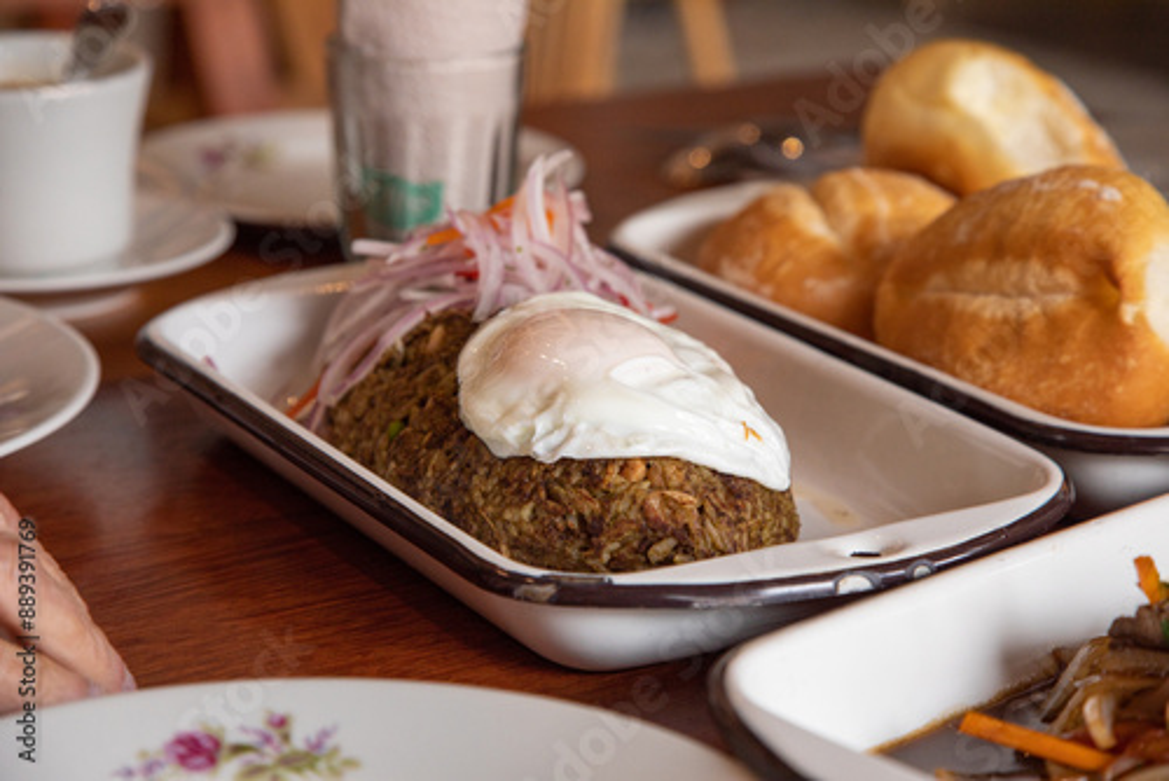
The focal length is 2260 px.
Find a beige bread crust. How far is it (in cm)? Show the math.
Location: (978, 118)
Edge pixels: (866, 106), (1107, 134)
Size in pixels = sqrt((1107 - 866)^2 + (134 - 106)^2) = 243 px
True size ≈ 8.5 cm
Depth = focal length * true size / size in pixels = 2260 * 8.5 / 243 = 79.1 cm
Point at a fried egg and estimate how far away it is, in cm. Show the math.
Location: (611, 391)
Edge pixels: (461, 354), (782, 433)
Size in pixels = sqrt((782 - 461)^2 + (433 - 354)^2) = 331 px
True size ≈ 8.6 cm
Depth = focal length * true size / size in pixels = 2260 * 8.6 / 331 = 58.7 cm
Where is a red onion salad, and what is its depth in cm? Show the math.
Location: (468, 279)
Edge pixels: (291, 410), (585, 223)
Size in pixels = sqrt((585 - 291)^2 + (410 - 223)^2) = 348 px
True size ≈ 10.4 cm
Depth = focal length * true size / size in pixels = 2260 * 10.4 / 348 = 67.5 cm
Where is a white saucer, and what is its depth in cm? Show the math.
Location: (281, 162)
Edge pixels: (146, 162), (580, 162)
Size in pixels = 580 - 146 = 434 px
True size ≈ 18.2 cm
Depth = focal length * true size / size in pixels = 2260 * 18.2 / 434 = 94.8 cm
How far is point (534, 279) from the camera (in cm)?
65.8
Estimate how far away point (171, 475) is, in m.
0.666
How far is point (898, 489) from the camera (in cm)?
66.0
